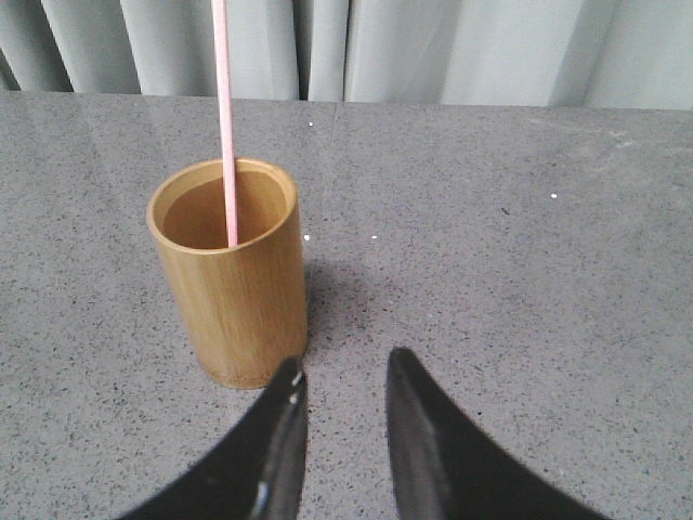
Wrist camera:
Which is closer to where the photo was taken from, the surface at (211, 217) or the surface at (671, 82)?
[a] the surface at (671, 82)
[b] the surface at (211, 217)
b

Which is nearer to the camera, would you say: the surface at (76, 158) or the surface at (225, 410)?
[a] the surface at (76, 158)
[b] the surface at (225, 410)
b

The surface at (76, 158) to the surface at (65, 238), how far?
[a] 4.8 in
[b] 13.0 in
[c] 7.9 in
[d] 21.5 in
a

